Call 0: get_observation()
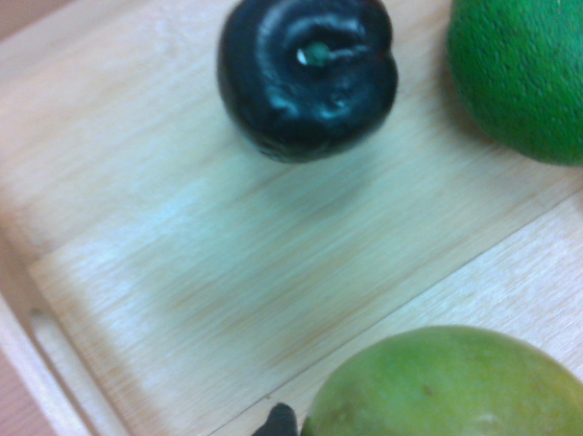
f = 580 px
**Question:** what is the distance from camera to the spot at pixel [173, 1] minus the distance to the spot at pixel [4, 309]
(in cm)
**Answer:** 3.7 cm

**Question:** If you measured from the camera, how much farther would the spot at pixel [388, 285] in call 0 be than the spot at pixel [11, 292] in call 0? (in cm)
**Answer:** 3.4 cm

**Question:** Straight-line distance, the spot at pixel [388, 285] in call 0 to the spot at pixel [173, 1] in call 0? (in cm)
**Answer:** 13.7 cm

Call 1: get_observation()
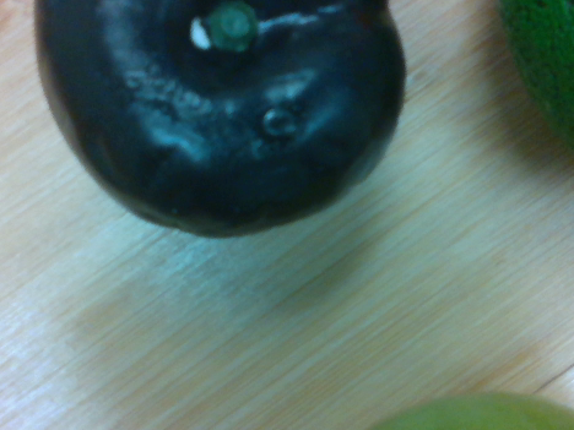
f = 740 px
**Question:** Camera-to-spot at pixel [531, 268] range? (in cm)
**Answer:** 16.5 cm

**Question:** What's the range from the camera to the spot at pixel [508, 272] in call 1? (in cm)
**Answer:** 16.4 cm

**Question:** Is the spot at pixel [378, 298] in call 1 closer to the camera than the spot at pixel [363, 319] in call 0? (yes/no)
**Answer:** yes

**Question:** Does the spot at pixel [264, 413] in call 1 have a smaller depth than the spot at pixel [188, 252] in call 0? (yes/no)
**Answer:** yes

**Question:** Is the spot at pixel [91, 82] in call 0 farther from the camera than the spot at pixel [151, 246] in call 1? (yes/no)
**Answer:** yes

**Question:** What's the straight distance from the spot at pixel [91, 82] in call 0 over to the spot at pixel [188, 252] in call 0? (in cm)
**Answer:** 7.5 cm

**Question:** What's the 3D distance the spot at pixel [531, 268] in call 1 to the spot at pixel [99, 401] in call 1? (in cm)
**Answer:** 9.8 cm

